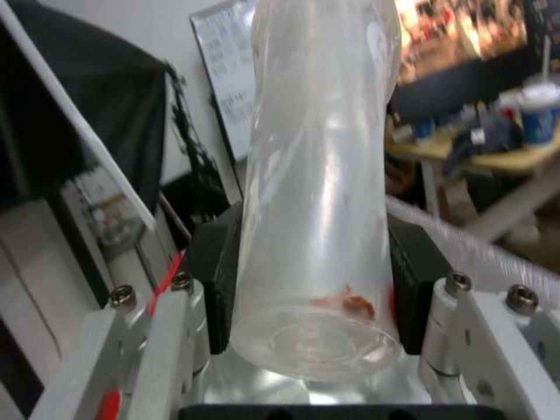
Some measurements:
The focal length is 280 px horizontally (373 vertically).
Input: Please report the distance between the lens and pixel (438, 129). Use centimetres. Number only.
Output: 119
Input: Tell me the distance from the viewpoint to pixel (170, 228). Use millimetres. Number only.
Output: 2560
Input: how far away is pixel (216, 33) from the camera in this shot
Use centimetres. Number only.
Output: 219
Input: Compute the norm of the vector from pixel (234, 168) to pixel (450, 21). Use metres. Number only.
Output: 1.79
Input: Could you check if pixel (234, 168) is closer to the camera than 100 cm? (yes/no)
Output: no
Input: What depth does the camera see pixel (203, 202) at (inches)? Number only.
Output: 76
